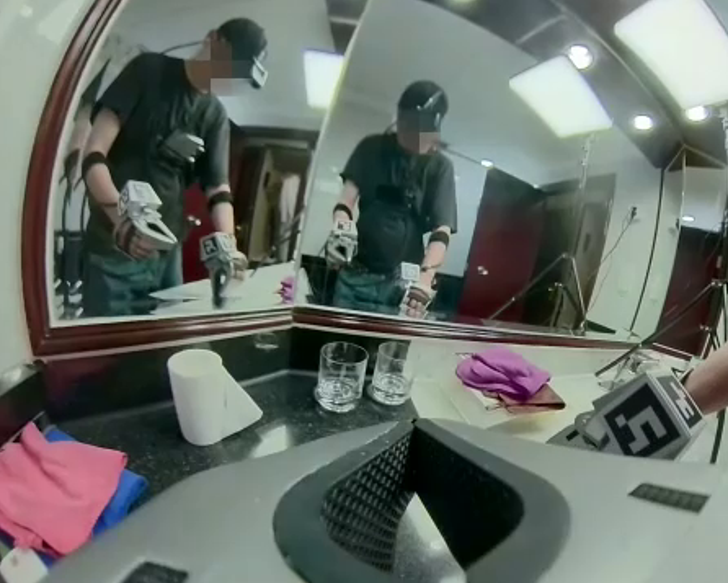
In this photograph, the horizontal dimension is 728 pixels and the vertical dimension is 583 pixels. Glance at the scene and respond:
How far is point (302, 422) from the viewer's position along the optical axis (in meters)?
0.343

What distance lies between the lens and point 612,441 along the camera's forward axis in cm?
12.2

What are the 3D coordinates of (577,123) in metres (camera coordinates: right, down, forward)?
(0.887, -0.760, 0.696)

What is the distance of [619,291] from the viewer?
1.027 meters

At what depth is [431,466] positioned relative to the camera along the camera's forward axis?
0.083 meters

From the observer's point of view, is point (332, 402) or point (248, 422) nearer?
point (248, 422)

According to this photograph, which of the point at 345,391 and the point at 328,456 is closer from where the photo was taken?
the point at 328,456

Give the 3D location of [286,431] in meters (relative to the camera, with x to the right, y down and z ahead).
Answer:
(-0.114, 0.194, 0.318)

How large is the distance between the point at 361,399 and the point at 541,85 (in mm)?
1235

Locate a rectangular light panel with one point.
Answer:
(683, 44)

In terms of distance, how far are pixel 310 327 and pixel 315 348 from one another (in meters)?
0.045

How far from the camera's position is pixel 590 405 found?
0.419 metres

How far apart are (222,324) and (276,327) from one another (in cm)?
9.4

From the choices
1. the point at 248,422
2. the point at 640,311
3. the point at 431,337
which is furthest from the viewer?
the point at 640,311

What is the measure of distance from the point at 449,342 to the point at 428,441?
44.0 cm

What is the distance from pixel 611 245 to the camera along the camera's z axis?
3.620 feet

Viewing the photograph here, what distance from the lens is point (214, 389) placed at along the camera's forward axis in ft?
0.887

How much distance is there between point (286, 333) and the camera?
448mm
